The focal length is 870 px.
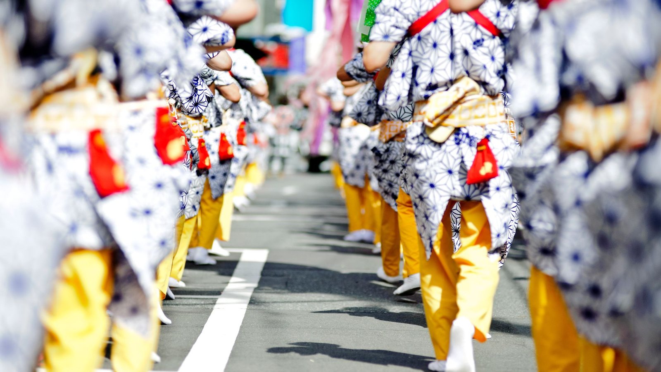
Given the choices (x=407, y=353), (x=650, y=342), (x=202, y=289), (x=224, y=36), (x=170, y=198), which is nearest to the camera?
(x=650, y=342)

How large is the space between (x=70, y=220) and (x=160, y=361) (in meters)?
1.69

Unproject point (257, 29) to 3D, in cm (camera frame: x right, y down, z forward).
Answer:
(-393, -840, 4709)

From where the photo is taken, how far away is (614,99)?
260 cm

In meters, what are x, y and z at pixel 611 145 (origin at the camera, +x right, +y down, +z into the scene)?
(0.84, -0.12, 2.63)

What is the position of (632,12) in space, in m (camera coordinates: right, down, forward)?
(0.86, -0.49, 2.48)

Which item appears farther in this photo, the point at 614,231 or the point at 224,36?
the point at 224,36

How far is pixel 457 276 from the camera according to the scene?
404 cm

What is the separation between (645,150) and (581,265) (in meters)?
0.51

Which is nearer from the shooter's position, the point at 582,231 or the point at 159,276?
the point at 582,231

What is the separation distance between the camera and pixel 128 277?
2.97 m

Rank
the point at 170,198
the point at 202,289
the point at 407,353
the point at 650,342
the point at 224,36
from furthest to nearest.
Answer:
the point at 202,289
the point at 407,353
the point at 224,36
the point at 170,198
the point at 650,342

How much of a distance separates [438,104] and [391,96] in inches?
10.2

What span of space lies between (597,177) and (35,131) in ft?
5.72

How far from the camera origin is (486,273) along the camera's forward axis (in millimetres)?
3885

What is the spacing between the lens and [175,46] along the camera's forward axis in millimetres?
3078

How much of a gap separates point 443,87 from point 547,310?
1196mm

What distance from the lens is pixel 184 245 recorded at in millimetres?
6156

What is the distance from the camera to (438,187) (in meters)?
3.92

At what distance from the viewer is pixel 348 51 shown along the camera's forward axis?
8.34 meters

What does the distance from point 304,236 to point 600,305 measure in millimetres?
7746

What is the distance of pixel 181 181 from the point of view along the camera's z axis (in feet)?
10.5
